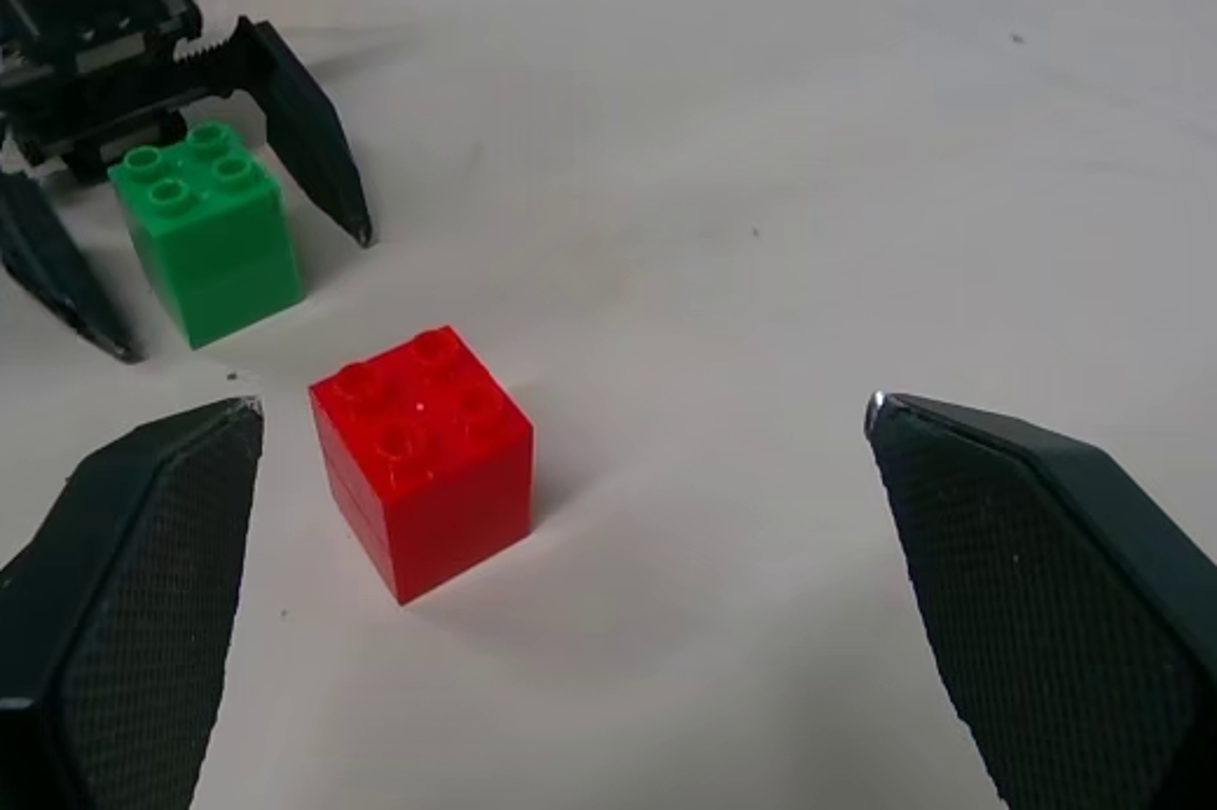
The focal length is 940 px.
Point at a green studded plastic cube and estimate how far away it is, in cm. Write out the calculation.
Location: (204, 221)
Opposite edges: (180, 142), (245, 323)
Size in pixels = sqrt((245 - 180)^2 + (323 - 142)^2) = 192 px
Physical size ≈ 4.5 cm
Depth = focal length * physical size / size in pixels = 940 * 4.5 / 192 = 22.0 cm
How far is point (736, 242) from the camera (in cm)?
24.4
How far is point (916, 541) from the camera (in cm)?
9.3
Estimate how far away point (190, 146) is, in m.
0.214
